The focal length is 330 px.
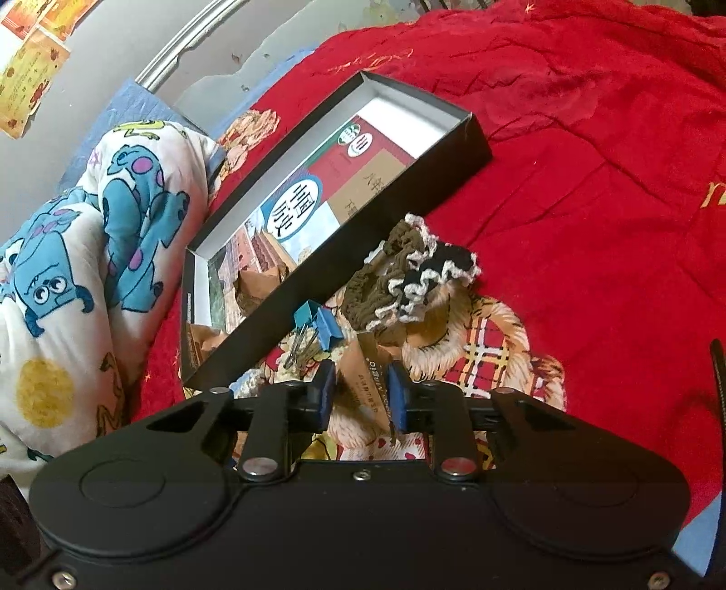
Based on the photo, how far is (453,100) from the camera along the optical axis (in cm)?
27.4

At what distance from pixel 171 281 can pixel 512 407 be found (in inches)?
19.70

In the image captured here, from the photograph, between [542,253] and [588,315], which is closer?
[588,315]

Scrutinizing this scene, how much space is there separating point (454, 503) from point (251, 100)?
1022mm

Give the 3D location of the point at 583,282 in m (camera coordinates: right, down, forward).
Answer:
(0.109, -0.001, 0.140)

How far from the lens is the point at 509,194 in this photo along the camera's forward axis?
0.633 ft

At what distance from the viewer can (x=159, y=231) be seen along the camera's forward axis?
43.6 cm

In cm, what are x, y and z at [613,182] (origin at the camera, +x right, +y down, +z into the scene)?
(14.5, -5.9, 14.7)

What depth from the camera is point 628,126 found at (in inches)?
5.82

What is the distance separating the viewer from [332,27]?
1063 millimetres

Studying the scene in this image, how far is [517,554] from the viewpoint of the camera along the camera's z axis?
0.03 m

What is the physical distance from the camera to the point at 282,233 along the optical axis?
1.091ft

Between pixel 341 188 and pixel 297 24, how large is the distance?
116.8 cm

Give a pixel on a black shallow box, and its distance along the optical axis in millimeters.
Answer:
(381, 218), 220 millimeters

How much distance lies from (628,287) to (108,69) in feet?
4.62

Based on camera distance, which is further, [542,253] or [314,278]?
[314,278]

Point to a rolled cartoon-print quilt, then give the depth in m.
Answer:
(90, 254), 0.378 m

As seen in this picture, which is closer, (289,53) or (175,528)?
(175,528)

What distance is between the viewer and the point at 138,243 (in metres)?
0.43
